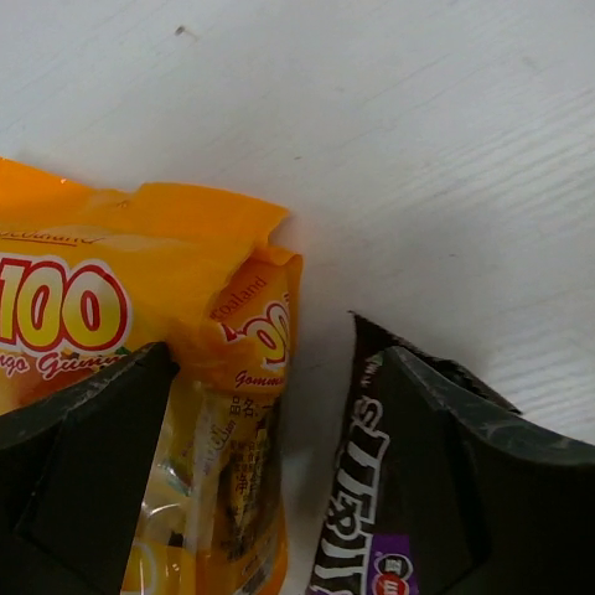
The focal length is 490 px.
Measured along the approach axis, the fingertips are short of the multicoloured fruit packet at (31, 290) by 0.017 m.
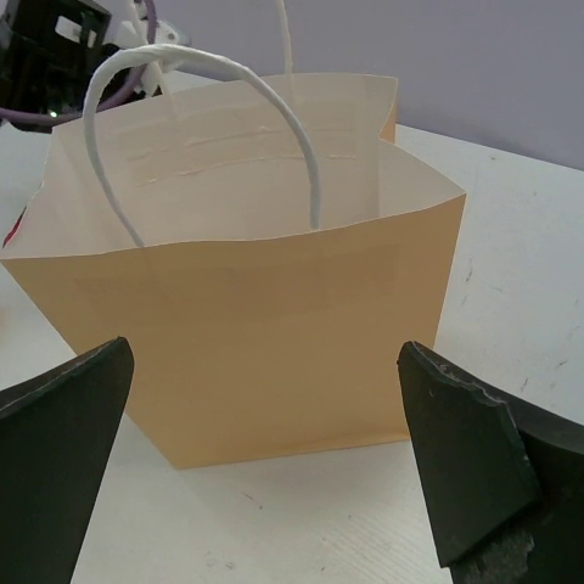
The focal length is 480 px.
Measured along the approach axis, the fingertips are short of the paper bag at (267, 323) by 0.072 m.
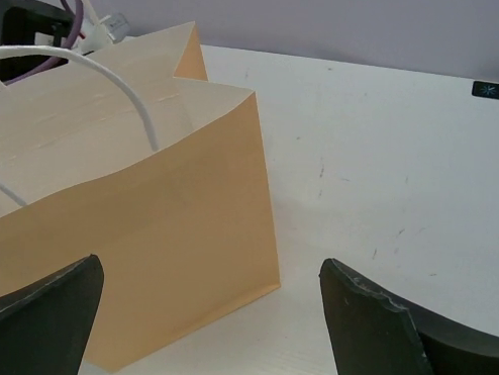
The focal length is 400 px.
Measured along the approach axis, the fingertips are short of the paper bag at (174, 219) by 0.081 m.
